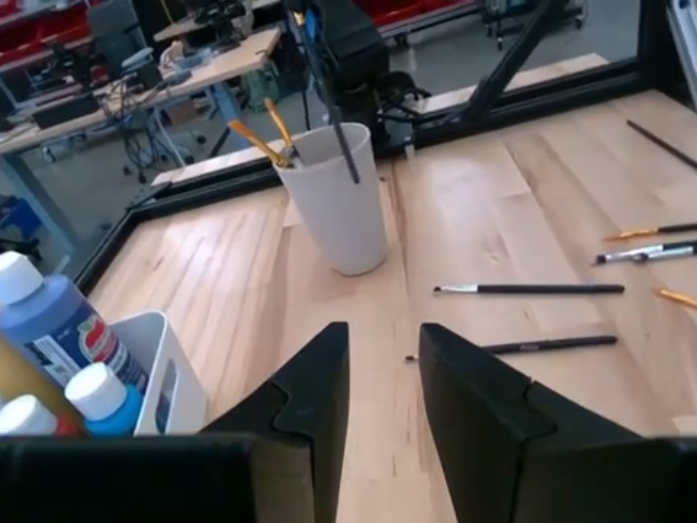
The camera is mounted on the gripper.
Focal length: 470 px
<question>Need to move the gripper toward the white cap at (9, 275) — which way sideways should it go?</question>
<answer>Left</answer>
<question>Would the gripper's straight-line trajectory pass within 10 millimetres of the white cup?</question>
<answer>No</answer>
